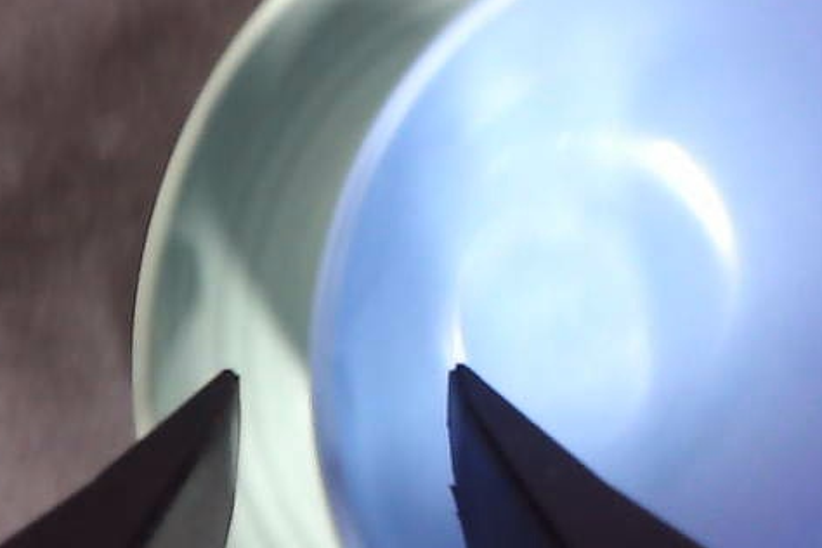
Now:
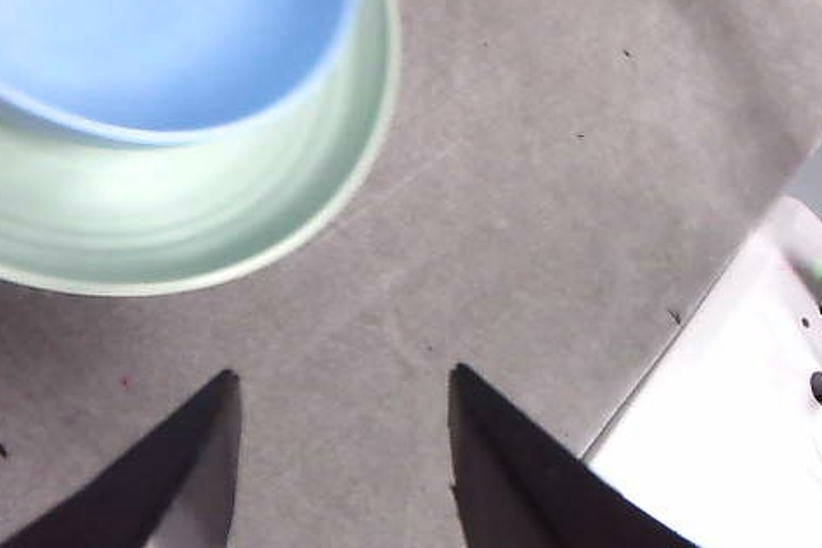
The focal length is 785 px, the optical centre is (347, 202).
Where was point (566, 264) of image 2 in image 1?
out of view
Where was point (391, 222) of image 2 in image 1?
out of view
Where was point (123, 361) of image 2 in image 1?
out of view
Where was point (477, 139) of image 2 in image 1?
out of view
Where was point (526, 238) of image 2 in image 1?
out of view
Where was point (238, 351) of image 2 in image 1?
out of view
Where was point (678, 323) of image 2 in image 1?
out of view
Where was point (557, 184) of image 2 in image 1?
out of view
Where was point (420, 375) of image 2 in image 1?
out of view
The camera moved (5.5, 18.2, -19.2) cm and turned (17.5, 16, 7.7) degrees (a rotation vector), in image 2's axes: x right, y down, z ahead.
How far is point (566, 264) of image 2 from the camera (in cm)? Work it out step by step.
In image 1: out of view, so can't triangulate
Estimated depth ~ 39.4 cm
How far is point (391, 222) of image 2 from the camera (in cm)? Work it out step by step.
In image 1: out of view, so can't triangulate
Estimated depth ~ 35.5 cm
